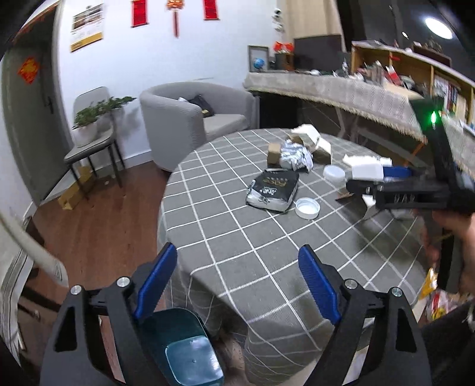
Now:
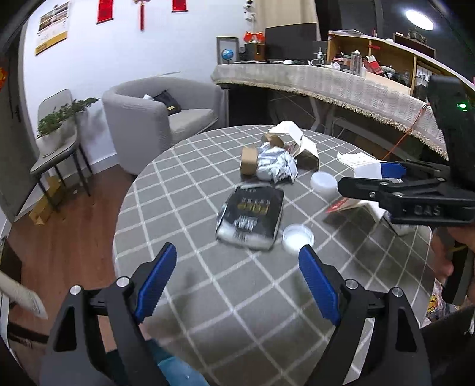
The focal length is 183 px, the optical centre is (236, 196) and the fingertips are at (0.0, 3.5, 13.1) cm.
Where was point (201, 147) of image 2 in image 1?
[235, 143]
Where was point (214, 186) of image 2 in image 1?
[245, 171]
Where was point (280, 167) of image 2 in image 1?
[298, 158]
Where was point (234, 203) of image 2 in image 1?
[261, 179]
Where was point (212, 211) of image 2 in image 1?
[243, 186]
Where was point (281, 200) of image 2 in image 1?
[296, 180]
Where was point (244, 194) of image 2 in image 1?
[269, 174]
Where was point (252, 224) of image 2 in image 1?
[273, 191]
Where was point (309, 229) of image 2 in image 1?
[317, 203]
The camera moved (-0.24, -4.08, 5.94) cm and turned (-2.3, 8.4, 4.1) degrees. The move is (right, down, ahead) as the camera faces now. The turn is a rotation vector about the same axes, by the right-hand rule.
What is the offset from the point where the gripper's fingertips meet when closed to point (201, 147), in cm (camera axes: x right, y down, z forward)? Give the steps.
In image 1: (235, 143)
Lens distortion: small
Corrected for the turn = (235, 143) rotated by (2.3, -8.4, -4.1) degrees = (204, 135)
Disparity in y = 135 - 147 = -12 px
Pixels from centre = 135 - 196 = -61 px
Depth = (focal length × move down - pixels from centre × move ahead) / disparity = (183 × (-4.08) - (-61) × 5.94) / (-12) = (-746.64 - (-362.34)) / (-12) = -384.3 / (-12) = 32.0 cm
Right of the camera ≈ -6.3 cm
Down from the camera ≈ -9.0 cm
From the fingertips = (right, down, depth) - fingertips = (-6.3, -9.0, 32.0) - (0.0, 3.5, 13.1) = (-6.3, -12.5, 18.9) cm
Between the fingers? no
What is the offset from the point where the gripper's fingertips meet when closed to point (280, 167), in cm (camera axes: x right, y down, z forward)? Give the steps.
In image 1: (298, 158)
Lens distortion: too large to triangulate
Depth ≈ 22.3 cm
Right of the camera ≈ 5.6 cm
Down from the camera ≈ -3.7 cm
From the fingertips = (right, down, depth) - fingertips = (5.6, -3.7, 22.3) - (0.0, 3.5, 13.1) = (5.6, -7.2, 9.2) cm
Between the fingers? no
